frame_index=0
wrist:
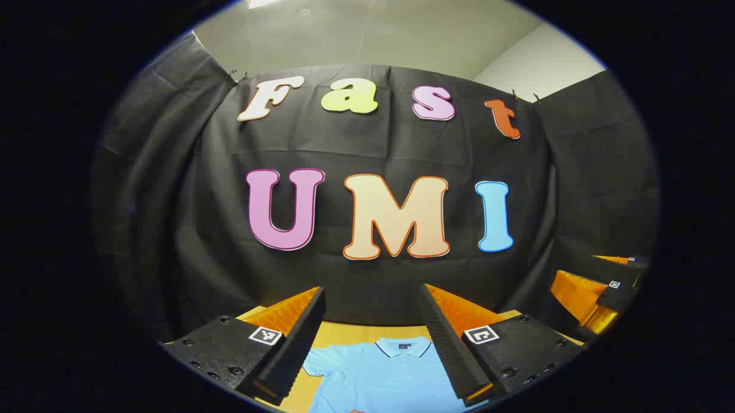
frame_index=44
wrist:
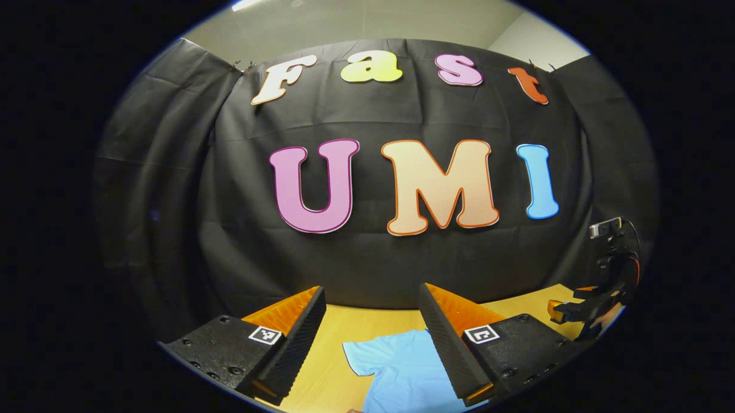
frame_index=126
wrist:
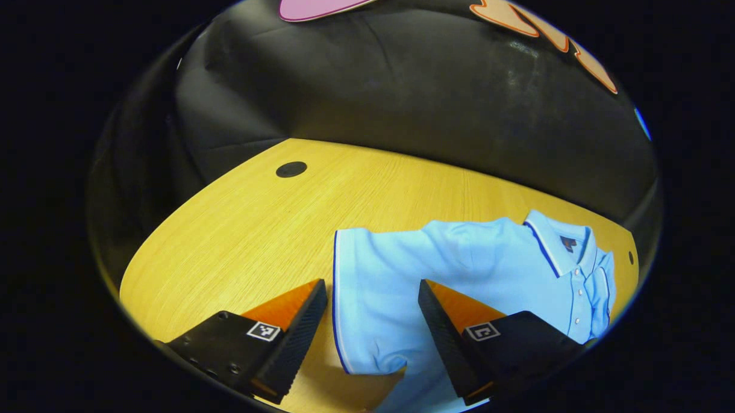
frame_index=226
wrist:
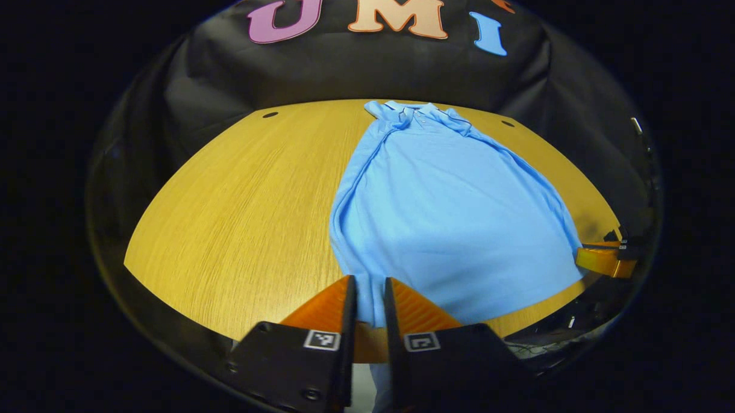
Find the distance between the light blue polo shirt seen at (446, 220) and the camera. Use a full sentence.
Relative to the camera, the light blue polo shirt seen at (446, 220) sits at a depth of 0.188 m.
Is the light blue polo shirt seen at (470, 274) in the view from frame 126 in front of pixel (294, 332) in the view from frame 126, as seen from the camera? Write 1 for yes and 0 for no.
0
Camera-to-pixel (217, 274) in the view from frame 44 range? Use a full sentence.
Measured from the camera, pixel (217, 274) in the view from frame 44 is 0.598 m away.
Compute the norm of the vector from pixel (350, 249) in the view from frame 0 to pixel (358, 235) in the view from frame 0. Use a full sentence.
A straight line from pixel (350, 249) in the view from frame 0 to pixel (358, 235) in the view from frame 0 would be 0.055 m long.
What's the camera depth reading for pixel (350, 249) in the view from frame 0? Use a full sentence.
The depth of pixel (350, 249) in the view from frame 0 is 0.569 m.
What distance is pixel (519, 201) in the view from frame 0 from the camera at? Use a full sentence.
The camera is separated from pixel (519, 201) in the view from frame 0 by 0.571 m.
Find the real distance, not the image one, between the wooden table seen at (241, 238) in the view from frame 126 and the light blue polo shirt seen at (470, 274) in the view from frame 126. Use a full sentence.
Measured in 3D, the distance from the wooden table seen at (241, 238) in the view from frame 126 to the light blue polo shirt seen at (470, 274) in the view from frame 126 is 0.234 m.
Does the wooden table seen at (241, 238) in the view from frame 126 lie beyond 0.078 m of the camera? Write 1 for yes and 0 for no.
1
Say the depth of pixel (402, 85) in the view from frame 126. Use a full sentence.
Pixel (402, 85) in the view from frame 126 has a depth from the camera of 0.226 m.
